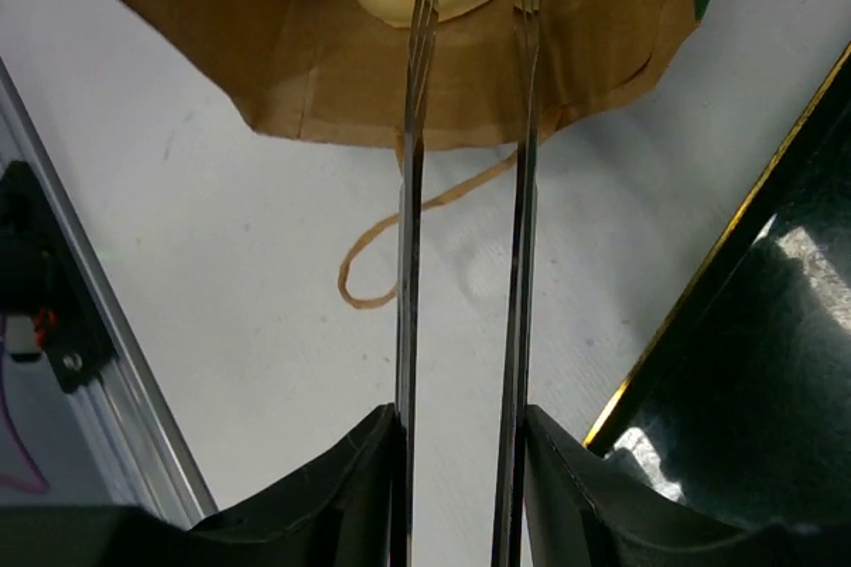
The brown paper lip @ column 297, row 60: how far in front of the fingers, along the direction the hand points?
Options: 10.3 cm | 7.0 cm | 15.2 cm
15.2 cm
In the photo, does the brown paper lip @ column 297, row 60 appear to the left of the hand?
Options: No | Yes
Yes
